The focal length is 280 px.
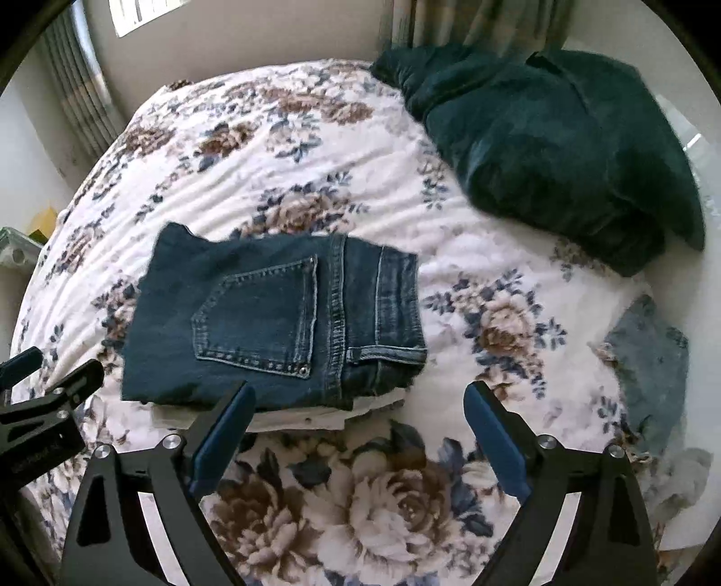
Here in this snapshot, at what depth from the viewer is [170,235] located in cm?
25.3

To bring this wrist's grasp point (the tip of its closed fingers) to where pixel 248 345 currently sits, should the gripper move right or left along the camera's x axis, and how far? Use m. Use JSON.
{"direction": "left", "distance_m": 0.082}

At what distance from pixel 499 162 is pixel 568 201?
0.135 metres

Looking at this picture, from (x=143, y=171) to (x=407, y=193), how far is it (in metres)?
0.612

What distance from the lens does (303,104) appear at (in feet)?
1.846

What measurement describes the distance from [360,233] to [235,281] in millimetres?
212

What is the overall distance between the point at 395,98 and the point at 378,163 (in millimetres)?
338

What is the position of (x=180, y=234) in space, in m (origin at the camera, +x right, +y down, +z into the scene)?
(-0.195, -0.078, 0.254)

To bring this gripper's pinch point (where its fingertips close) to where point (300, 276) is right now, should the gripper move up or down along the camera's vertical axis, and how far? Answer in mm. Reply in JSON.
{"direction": "up", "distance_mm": 59}

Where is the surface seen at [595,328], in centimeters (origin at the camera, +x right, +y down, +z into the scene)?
(39.6, 3.9, 33.8)

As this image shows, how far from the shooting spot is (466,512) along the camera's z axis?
234mm

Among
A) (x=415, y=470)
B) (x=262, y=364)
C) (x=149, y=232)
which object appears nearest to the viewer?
(x=262, y=364)

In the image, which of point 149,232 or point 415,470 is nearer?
point 415,470

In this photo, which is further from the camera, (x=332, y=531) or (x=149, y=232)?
(x=149, y=232)

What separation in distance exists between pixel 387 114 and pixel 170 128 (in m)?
0.626

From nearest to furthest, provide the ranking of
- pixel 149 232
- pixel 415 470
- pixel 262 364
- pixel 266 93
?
1. pixel 262 364
2. pixel 415 470
3. pixel 149 232
4. pixel 266 93

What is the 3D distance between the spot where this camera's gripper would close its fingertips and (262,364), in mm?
91

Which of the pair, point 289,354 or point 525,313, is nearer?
point 289,354

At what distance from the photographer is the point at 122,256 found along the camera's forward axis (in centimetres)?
35.5

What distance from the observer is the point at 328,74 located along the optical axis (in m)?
0.670

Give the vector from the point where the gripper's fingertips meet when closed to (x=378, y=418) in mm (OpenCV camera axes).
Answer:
(20, 85, 154)

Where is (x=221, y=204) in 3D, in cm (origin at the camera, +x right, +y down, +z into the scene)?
(-22.9, -16.8, 40.5)

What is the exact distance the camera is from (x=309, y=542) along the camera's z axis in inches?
8.54

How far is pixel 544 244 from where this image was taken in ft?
1.317

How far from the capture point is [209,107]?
58.8 cm

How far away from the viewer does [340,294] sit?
0.673 ft

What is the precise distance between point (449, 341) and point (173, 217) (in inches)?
19.04
